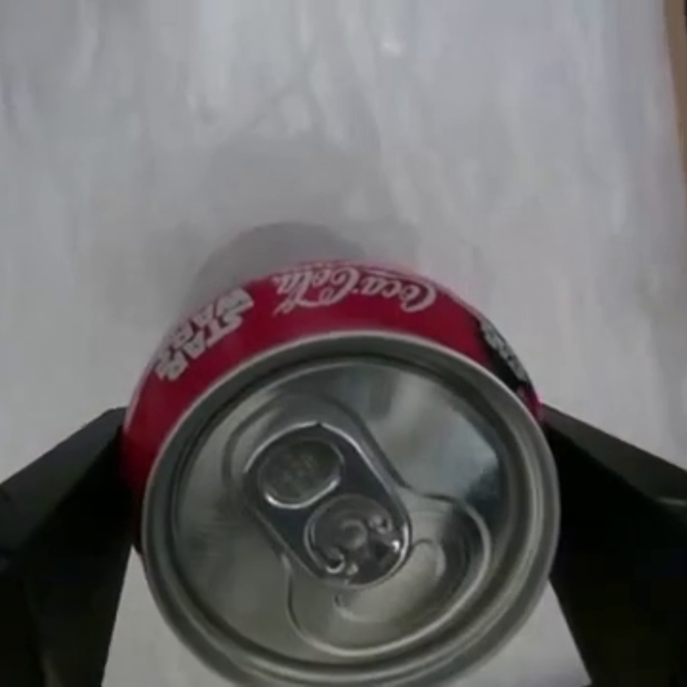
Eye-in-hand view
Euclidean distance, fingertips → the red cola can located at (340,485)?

About 2.8 centimeters.

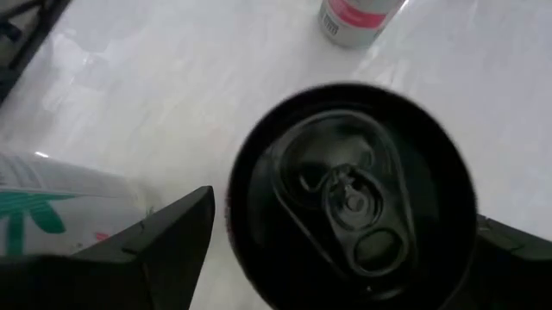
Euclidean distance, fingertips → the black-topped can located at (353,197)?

About 4.6 centimeters.

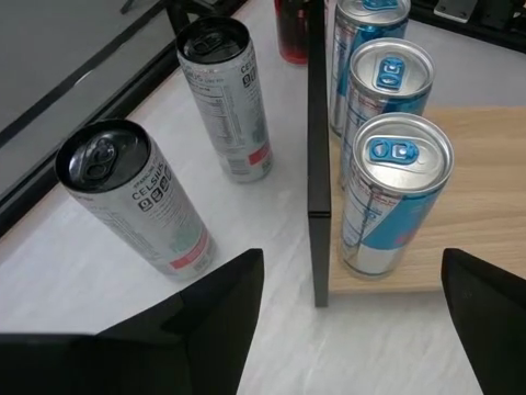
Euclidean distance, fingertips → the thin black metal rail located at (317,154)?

About 8.4 centimeters.

